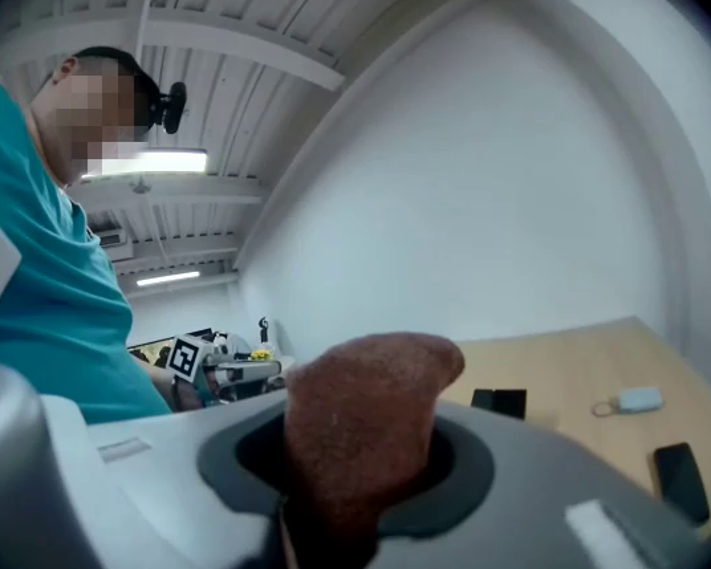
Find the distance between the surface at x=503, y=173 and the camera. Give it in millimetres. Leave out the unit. 737
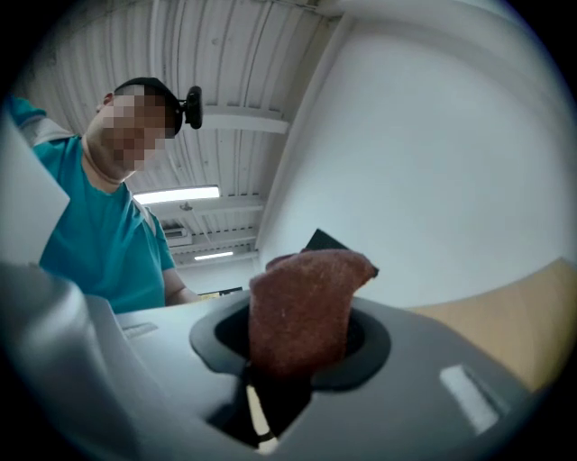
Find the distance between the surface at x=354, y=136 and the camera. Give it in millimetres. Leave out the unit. 761
